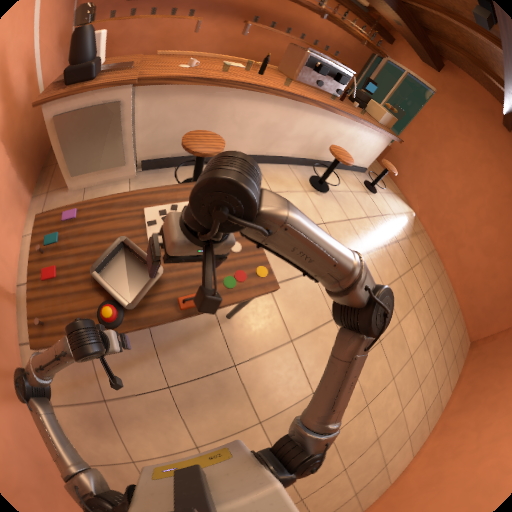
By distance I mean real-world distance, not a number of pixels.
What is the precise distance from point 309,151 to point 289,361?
112.40 inches

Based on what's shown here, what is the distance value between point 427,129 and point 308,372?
5624 millimetres

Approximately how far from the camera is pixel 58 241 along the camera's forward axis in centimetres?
68.1

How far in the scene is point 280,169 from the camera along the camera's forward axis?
2.825 m

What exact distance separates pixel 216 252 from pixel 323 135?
10.210ft

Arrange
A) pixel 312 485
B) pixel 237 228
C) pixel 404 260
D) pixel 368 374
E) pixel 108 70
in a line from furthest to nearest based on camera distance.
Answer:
1. pixel 404 260
2. pixel 368 374
3. pixel 312 485
4. pixel 108 70
5. pixel 237 228

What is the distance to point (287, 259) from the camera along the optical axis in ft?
0.952

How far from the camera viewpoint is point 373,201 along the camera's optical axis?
3.428 metres

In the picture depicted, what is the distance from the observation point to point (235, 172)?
0.188 m

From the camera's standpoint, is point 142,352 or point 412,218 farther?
point 412,218

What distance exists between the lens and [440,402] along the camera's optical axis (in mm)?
1914

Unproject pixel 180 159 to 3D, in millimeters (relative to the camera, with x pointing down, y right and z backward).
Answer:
(-1117, -874, -2152)

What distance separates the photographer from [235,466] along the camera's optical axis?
28.4 centimetres

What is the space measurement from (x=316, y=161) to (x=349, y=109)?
1.043 m

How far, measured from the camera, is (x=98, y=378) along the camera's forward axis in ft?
3.524

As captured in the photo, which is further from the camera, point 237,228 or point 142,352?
point 142,352

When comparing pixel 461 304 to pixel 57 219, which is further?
pixel 461 304

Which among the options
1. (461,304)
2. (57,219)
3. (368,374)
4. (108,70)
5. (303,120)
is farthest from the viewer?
(461,304)

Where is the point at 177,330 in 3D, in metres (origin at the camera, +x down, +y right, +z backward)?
(0.576, -0.607, -1.481)

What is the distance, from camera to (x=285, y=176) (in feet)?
9.127

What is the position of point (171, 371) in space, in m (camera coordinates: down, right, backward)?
(0.862, -0.630, -1.319)

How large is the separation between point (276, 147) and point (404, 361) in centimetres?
337.5

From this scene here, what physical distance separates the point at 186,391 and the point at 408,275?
3478mm
